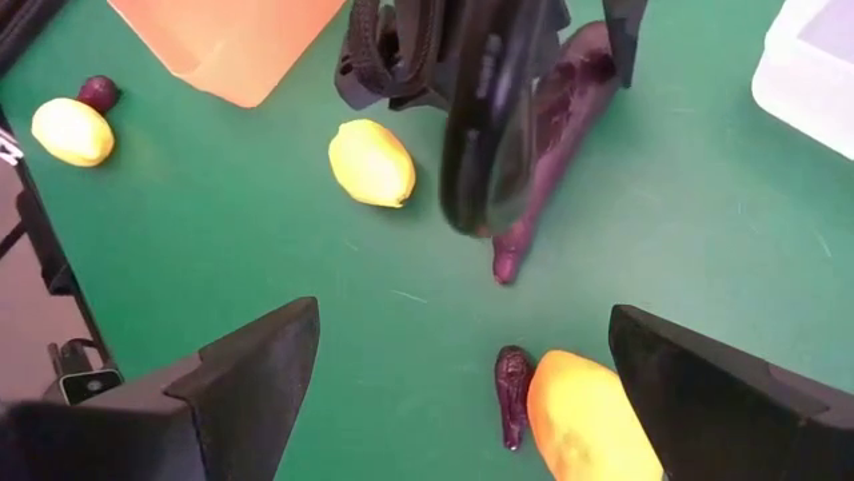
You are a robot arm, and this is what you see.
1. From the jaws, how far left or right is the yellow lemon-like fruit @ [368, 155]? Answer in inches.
Left: 1.9in
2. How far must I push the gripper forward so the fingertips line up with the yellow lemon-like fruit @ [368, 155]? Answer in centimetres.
18.0cm
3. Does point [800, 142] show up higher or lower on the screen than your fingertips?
Higher
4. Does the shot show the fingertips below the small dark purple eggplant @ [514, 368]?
No
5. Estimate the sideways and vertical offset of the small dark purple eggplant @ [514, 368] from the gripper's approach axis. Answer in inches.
Right: 1.5in / down: 3.9in
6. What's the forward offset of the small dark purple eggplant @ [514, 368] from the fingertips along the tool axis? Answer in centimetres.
11.1cm
